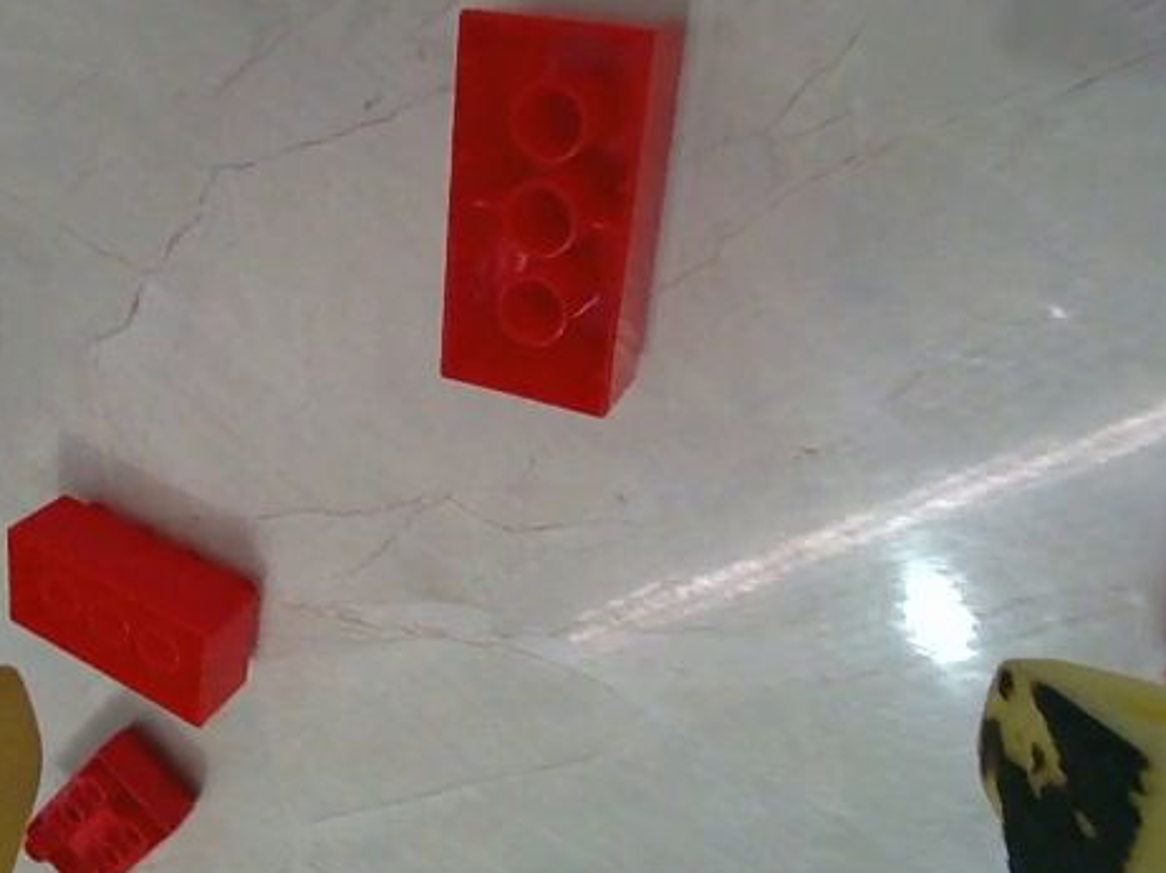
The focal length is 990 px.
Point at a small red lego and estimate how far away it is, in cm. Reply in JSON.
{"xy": [124, 803], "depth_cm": 27.8}
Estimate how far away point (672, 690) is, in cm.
20.9
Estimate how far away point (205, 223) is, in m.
0.220
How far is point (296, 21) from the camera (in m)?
0.193
